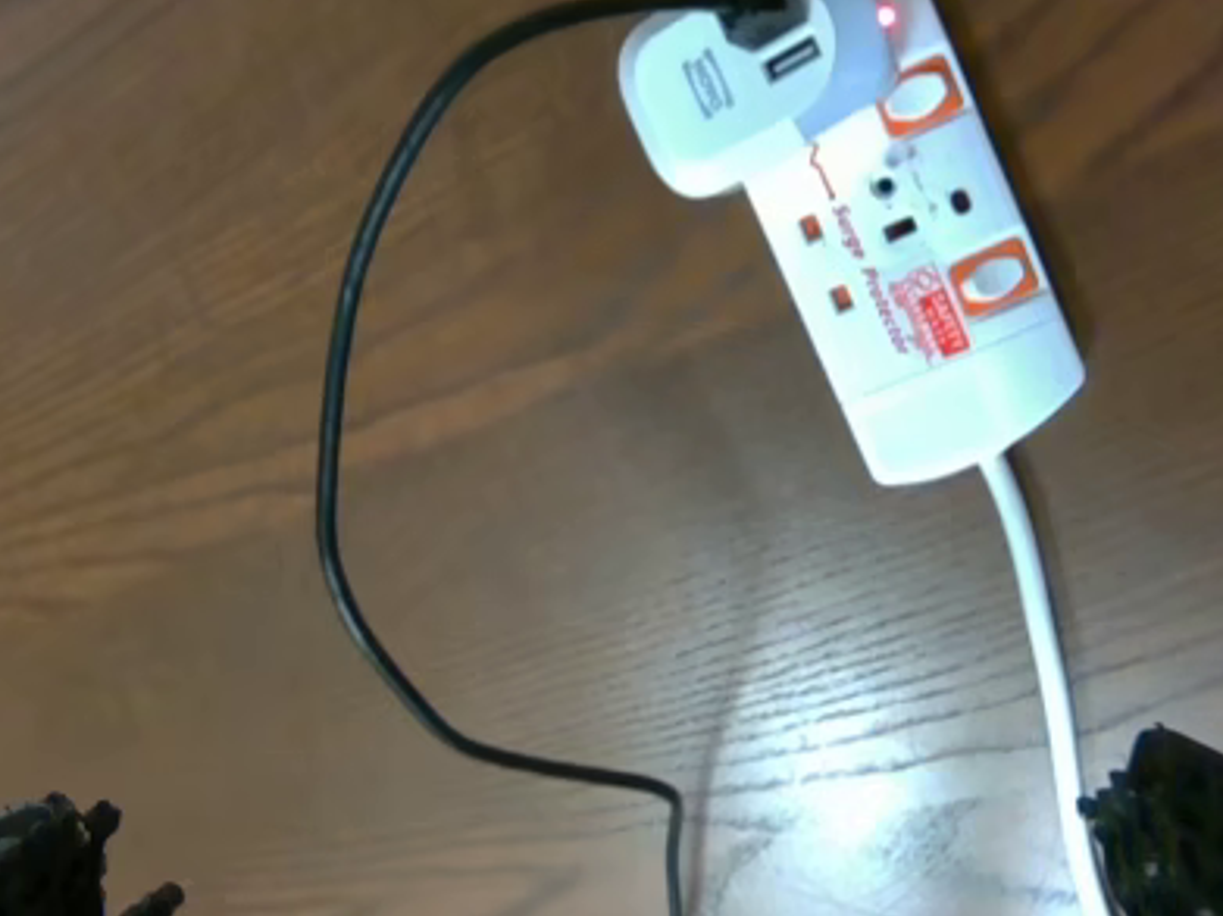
Test: the charger at (745, 79) width greater than 0.02 m? Answer: Yep.
